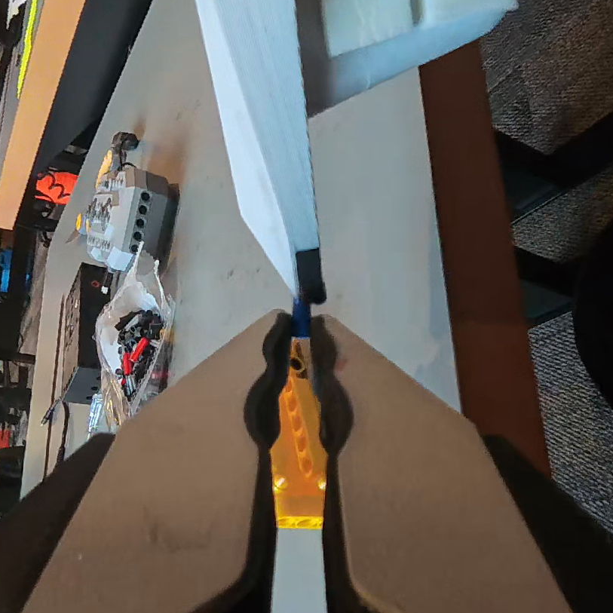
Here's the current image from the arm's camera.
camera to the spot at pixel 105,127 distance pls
It's 66.4 cm away.

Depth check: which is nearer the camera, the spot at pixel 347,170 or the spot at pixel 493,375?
The nearer one is the spot at pixel 493,375.

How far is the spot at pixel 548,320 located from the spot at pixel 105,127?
66.8 cm or so.

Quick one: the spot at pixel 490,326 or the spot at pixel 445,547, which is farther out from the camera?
The farther one is the spot at pixel 490,326.

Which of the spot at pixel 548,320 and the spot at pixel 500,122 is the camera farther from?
The more distant is the spot at pixel 500,122.

